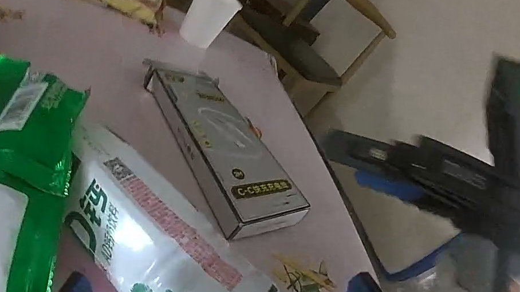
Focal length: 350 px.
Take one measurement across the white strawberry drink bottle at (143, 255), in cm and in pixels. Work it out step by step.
Physical size ≈ 5.6 cm
Edges: (114, 287), (192, 206)
Size in the image = sqrt((192 - 114)^2 + (287 - 206)^2) = 112 px
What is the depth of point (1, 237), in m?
0.13
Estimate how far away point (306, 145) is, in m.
0.47
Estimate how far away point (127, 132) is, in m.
0.28
